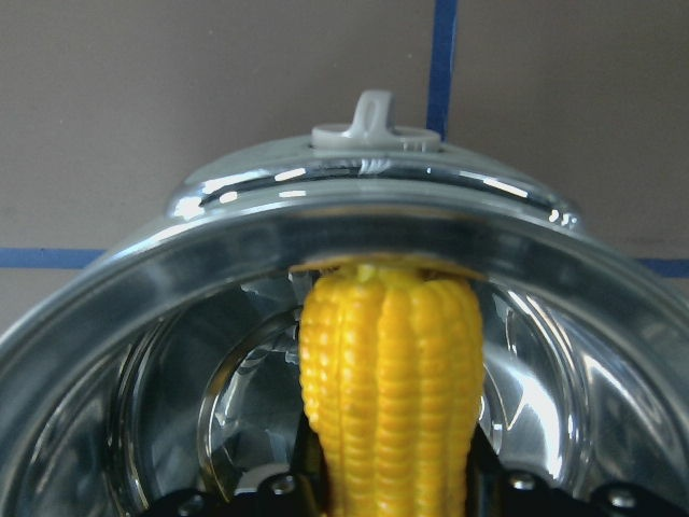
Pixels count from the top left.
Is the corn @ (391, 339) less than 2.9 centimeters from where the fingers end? No.
